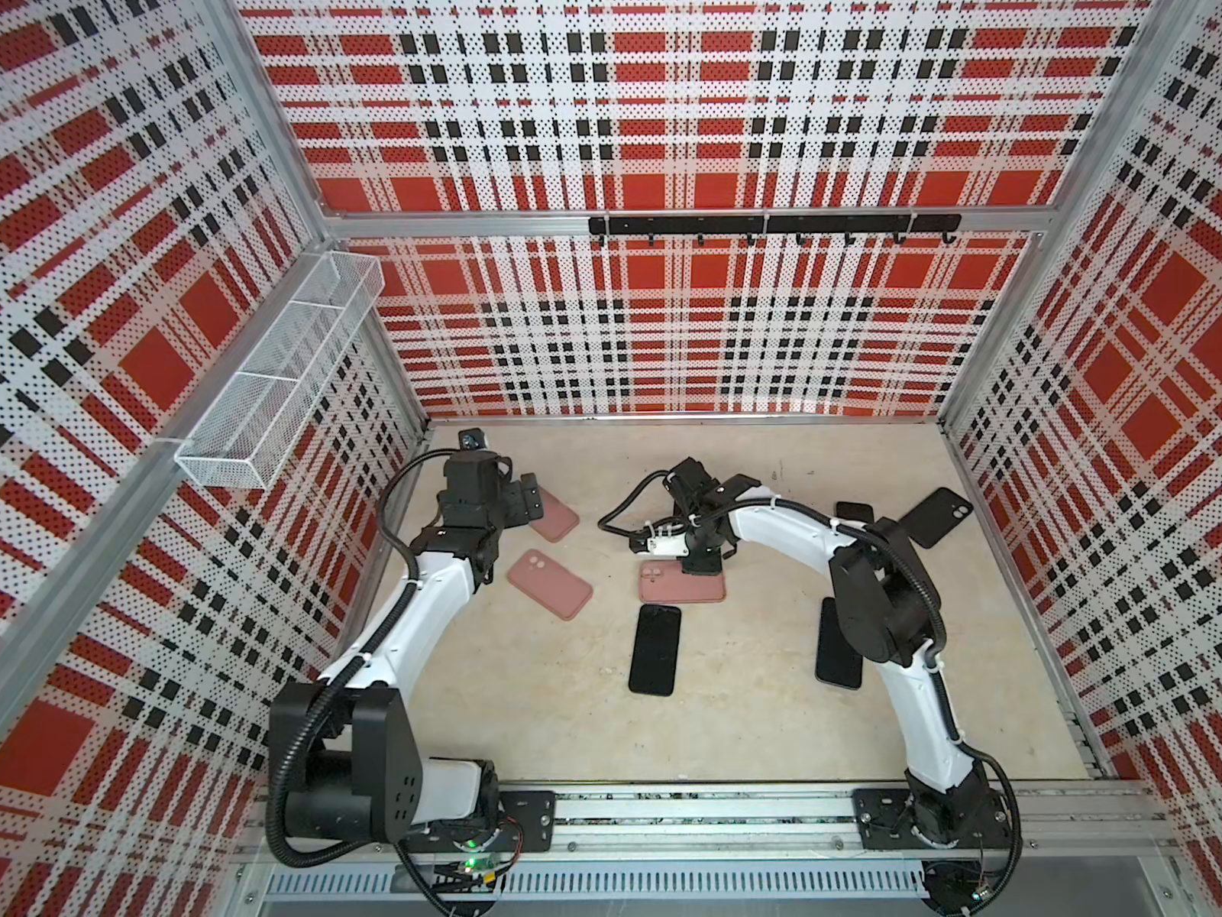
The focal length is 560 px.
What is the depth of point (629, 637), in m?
0.919
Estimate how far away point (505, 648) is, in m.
0.910
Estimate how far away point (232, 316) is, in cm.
75.0
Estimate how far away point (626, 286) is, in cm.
103.4
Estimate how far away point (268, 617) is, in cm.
80.4
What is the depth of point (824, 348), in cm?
115.7
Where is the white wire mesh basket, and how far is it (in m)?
(254, 425), 0.711 m
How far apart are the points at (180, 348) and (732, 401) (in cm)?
95.3
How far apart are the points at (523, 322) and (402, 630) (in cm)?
74.2
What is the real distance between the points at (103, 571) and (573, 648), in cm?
57.3
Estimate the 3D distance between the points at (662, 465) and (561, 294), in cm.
38.6
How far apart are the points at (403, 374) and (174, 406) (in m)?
0.525
